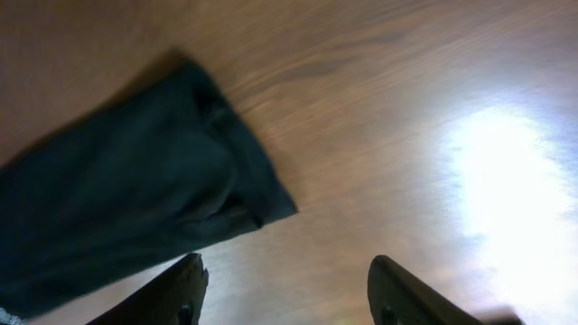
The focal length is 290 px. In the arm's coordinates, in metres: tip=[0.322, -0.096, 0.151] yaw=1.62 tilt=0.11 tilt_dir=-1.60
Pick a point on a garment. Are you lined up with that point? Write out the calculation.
Garment: pixel (149, 183)
Spot straight below the gripper: (309, 124)
Error right in the picture ≈ -0.150 m
Error up in the picture ≈ -0.063 m
Picture right, in the arm's axes = (cos(yaw), sin(yaw)) = (cos(1.62), sin(1.62)) = (-0.049, 0.999)
Picture up, in the arm's axes = (-sin(yaw), cos(yaw)) = (-0.999, -0.049)
Move = error right × picture right + error up × picture up = -0.150 × (-0.049, 0.999) + (-0.063) × (-0.999, -0.049) = (0.070, -0.147) m
New position = tip + move = (0.322, -0.096) + (0.070, -0.147) = (0.392, -0.243) m
Distance to move = √(0.070² + (-0.147)²) = 0.163 m
Lined up (within 0.02 m)? 0.163 ≥ 0.02, so no
